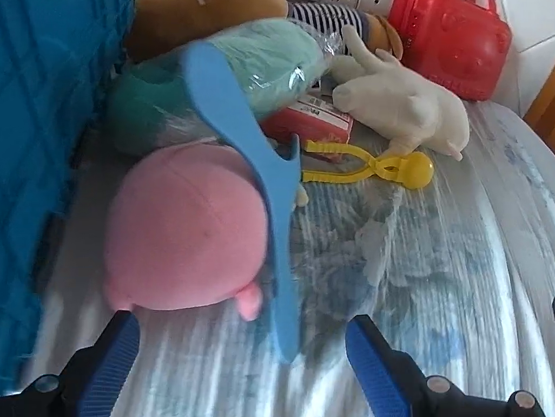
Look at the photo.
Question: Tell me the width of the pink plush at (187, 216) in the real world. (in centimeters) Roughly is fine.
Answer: 13 cm.

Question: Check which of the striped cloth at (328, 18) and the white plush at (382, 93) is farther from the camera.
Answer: The striped cloth.

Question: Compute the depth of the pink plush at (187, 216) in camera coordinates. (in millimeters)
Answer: 238 mm.

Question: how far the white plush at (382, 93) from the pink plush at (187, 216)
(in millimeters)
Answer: 324 mm.

